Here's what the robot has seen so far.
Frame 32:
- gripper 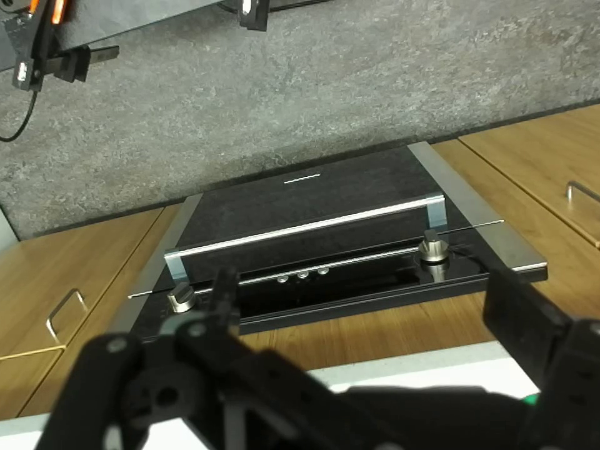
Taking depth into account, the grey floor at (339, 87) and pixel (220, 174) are 16 inches apart.
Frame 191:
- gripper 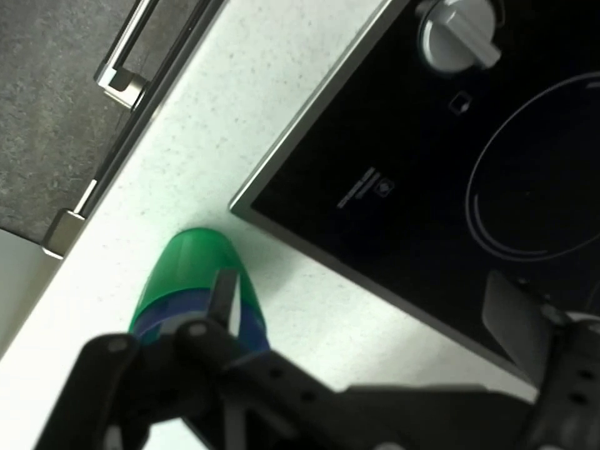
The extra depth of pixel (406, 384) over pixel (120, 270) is 5 inches.
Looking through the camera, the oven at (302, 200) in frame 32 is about 34 inches away.
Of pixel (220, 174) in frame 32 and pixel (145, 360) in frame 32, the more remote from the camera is pixel (220, 174) in frame 32.
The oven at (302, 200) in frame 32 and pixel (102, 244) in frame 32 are 22 inches apart.
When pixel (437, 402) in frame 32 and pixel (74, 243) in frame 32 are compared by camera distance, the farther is pixel (74, 243) in frame 32.
